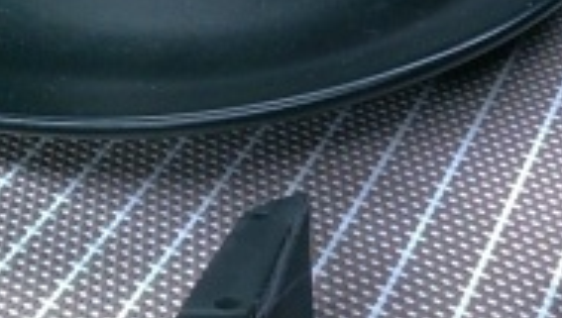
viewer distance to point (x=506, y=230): 113 mm
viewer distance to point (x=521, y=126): 126 mm
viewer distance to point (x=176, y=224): 125 mm
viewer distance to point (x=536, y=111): 128 mm
